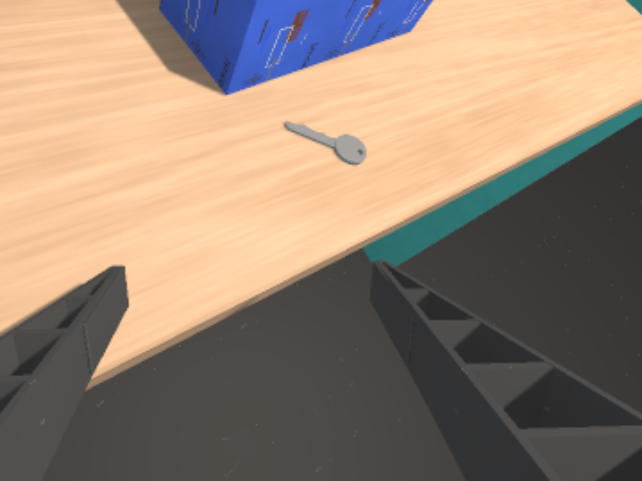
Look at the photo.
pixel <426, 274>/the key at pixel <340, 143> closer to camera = key at pixel <340, 143>
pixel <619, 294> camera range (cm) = 153.8
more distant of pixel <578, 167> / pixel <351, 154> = pixel <578, 167>
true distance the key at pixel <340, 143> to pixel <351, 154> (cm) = 0.9
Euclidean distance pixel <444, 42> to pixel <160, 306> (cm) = 32.2
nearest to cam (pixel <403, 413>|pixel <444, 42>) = pixel <444, 42>
